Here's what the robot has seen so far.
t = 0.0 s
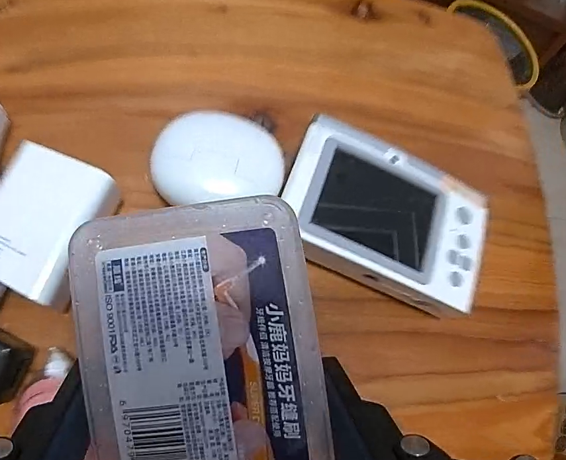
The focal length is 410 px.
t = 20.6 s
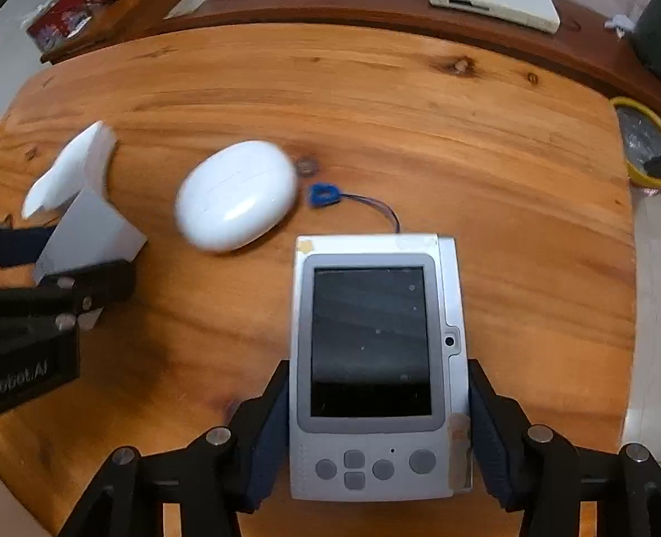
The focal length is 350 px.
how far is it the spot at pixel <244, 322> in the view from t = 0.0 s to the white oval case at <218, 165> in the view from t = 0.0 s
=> 79 mm.
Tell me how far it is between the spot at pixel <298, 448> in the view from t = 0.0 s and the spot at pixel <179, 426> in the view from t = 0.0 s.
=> 27 mm.
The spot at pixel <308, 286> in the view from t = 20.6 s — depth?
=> 107 mm.
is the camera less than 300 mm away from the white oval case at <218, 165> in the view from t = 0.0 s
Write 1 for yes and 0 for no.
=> 1
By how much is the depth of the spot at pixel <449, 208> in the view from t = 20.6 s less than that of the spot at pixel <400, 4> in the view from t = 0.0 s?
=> 95 mm.
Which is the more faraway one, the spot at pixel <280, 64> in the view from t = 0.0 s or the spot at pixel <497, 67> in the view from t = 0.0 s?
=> The spot at pixel <497, 67> in the view from t = 0.0 s.
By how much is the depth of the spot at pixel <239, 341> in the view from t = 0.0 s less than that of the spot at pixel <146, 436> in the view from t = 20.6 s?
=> 37 mm.
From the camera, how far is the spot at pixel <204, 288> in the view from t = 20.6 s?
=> 142 mm.
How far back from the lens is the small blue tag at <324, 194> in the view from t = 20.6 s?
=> 147 mm.
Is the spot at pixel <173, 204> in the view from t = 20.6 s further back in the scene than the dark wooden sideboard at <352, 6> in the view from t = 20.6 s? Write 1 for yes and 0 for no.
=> 0
